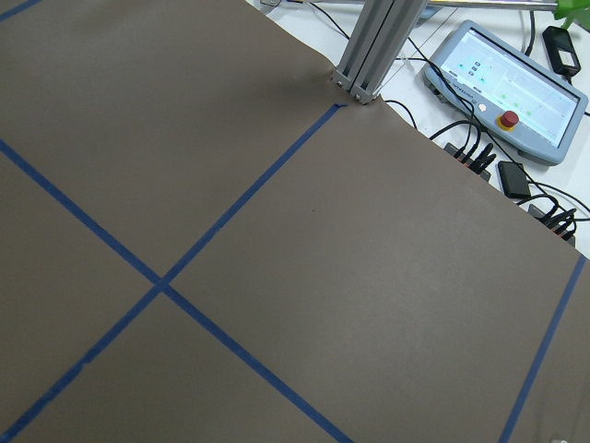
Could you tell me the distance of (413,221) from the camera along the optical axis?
555mm

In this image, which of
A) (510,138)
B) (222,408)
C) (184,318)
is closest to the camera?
(222,408)

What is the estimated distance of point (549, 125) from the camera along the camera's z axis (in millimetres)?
795

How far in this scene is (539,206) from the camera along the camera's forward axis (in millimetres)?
734

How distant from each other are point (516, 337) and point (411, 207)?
0.202 m

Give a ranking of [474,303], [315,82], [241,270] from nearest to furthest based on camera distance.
[241,270] → [474,303] → [315,82]

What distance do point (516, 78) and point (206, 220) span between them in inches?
27.26

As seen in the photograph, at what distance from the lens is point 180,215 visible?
1.606 feet

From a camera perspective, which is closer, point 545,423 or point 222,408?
point 222,408

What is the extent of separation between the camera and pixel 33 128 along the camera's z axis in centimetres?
49.4

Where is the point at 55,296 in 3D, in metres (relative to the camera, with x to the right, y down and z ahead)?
(-0.240, 0.077, 0.425)

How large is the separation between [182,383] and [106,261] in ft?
0.491

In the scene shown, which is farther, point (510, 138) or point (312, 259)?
point (510, 138)

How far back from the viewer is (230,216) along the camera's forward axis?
50.2 centimetres

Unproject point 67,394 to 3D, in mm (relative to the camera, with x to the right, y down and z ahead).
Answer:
(-211, 161, 393)

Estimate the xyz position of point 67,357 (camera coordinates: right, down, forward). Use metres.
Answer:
(-0.218, 0.131, 0.406)

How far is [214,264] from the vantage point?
47.4 cm

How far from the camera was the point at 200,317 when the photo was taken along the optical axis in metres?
0.447

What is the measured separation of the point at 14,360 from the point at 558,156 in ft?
2.802

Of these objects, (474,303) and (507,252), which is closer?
(474,303)

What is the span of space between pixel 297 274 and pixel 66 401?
25.7cm

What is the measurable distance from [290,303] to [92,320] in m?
0.203

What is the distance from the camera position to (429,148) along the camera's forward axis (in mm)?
611
